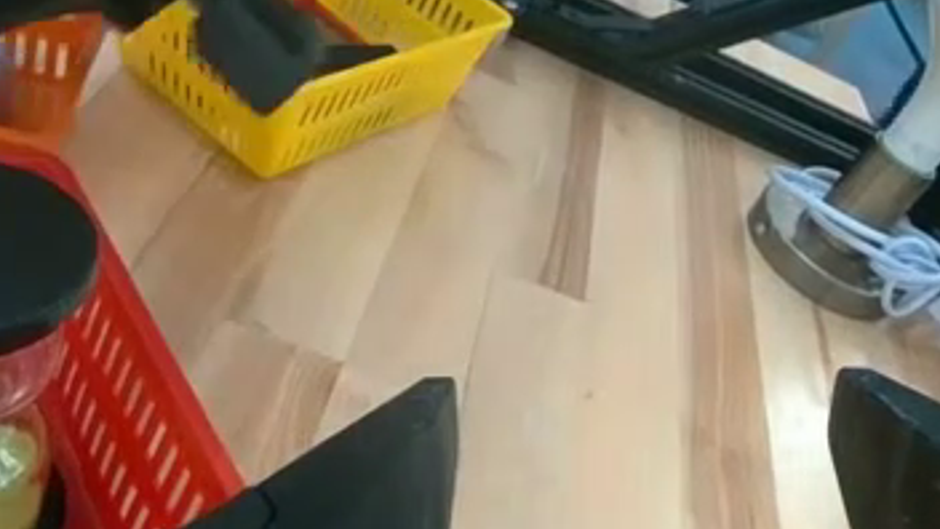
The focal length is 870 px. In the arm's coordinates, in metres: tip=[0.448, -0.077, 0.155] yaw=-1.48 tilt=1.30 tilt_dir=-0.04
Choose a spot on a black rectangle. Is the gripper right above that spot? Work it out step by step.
Black rectangle: at (265, 33)
Where the gripper would land: below the image
Error right in the image ≈ -0.083 m
Error up in the image ≈ 0.153 m
Image right, in the arm's axes = (cos(yaw), sin(yaw)) = (cos(-1.48), sin(-1.48)) = (0.091, -0.996)
Image up, in the arm's axes = (-sin(yaw), cos(yaw)) = (0.996, 0.091)
Move = error right · image right + error up · image up = -0.083 · (0.091, -0.996) + 0.153 · (0.996, 0.091) = (0.145, 0.097) m
New position = tip + move = (0.448, -0.077) + (0.145, 0.097) = (0.593, 0.020) m
Distance to move = √(0.145² + 0.097²) = 0.174 m
Lined up (within 0.02 m)? 0.174 ≥ 0.02, so no
